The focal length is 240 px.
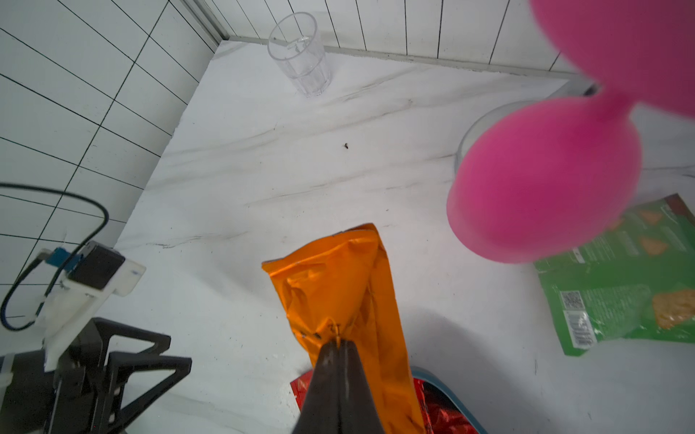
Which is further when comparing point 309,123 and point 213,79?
point 213,79

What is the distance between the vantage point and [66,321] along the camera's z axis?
0.18 metres

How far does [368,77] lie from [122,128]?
0.50 metres

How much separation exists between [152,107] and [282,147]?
1.066 ft

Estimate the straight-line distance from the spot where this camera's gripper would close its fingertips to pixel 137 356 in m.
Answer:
0.21

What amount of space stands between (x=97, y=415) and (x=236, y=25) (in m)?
0.64

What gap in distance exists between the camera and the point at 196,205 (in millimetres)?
470

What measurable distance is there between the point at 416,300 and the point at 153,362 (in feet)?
0.90

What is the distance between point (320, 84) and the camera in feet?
1.42

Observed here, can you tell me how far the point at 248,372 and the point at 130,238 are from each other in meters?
0.38

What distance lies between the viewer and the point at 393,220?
1.122 feet

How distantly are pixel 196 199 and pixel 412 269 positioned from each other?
1.365 feet

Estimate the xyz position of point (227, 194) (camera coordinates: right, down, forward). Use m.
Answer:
(-0.209, -0.040, 0.453)

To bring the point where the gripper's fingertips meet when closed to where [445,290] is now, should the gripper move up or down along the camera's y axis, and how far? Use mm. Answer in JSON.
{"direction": "down", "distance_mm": 33}

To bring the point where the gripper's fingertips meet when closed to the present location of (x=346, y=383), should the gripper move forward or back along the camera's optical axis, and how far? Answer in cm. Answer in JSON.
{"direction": "back", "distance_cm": 2.5}

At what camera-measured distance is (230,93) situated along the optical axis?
525 millimetres

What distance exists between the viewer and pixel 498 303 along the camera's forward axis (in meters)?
0.28

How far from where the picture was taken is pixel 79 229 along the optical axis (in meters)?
0.49

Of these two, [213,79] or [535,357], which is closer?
[535,357]

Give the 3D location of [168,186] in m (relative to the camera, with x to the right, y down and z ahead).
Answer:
(-0.361, -0.061, 0.510)

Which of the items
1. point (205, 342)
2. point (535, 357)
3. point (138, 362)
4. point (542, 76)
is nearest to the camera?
point (138, 362)

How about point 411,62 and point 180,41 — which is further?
point 180,41

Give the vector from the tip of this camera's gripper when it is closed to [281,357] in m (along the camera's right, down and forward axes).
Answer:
(-0.083, 0.133, 0.246)

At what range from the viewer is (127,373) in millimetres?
197

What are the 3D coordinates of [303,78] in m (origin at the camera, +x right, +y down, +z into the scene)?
(-0.063, -0.218, 0.410)

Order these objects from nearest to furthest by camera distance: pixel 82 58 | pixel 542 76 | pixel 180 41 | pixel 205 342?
pixel 542 76 → pixel 205 342 → pixel 82 58 → pixel 180 41

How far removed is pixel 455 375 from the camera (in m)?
0.27
